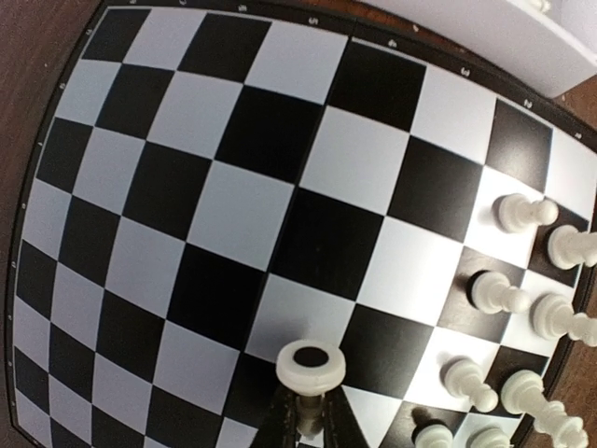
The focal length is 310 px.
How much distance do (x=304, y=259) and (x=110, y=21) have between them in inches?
5.99

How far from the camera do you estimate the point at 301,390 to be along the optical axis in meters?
0.077

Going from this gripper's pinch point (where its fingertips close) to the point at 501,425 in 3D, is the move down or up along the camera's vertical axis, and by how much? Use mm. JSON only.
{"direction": "down", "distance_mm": 32}

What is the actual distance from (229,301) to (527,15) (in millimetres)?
158

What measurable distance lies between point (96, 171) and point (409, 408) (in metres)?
0.160

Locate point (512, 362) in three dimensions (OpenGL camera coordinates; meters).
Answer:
(0.085, -0.053, -0.103)

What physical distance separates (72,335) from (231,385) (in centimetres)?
8.1

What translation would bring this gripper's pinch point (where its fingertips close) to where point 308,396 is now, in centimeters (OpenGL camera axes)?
(-0.1, 0.6, 1.1)

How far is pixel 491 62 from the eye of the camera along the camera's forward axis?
0.118m

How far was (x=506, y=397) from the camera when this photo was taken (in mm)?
98

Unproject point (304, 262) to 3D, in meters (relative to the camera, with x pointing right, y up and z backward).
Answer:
(-0.001, -0.010, -0.107)

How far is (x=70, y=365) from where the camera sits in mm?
113

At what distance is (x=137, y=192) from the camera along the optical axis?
0.110 metres

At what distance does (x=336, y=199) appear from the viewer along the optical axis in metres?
0.107

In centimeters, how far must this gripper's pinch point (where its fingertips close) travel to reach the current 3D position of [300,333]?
2.3

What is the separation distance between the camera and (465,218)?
0.343 feet

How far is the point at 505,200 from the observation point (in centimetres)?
10.2

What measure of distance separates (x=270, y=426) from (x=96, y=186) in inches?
4.46

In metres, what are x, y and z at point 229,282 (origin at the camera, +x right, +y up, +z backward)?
(-0.027, -0.017, -0.108)

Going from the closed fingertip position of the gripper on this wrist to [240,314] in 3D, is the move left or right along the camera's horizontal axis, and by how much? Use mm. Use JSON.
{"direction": "left", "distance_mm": 25}

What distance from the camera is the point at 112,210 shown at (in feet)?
0.364

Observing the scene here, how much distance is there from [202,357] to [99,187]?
82 millimetres
